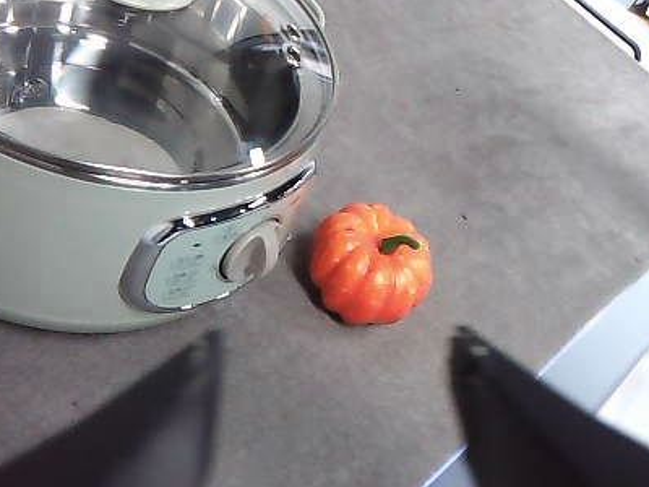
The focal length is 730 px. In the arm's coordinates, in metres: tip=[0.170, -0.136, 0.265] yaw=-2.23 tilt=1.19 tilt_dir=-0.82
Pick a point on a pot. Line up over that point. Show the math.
Pot: at (51, 205)
Where the gripper would land: below the picture
Offset right in the picture ≈ -0.074 m
Offset up in the picture ≈ 0.149 m
Picture right, in the arm's axes = (cos(yaw), sin(yaw)) = (cos(-2.23), sin(-2.23)) = (-0.612, -0.790)
Picture up, in the arm's axes = (-sin(yaw), cos(yaw)) = (0.790, -0.612)
Move = offset right · picture right + offset up · picture up = -0.074 · (-0.612, -0.790) + 0.149 · (0.790, -0.612) = (0.163, -0.033) m
Goal = tip + move = (0.170, -0.136) + (0.163, -0.033) = (0.333, -0.169) m
Distance to move = √(0.163² + (-0.033)²) = 0.166 m
Lined up to begin with (within 0.02 m)? 0.166 ≥ 0.02, so no
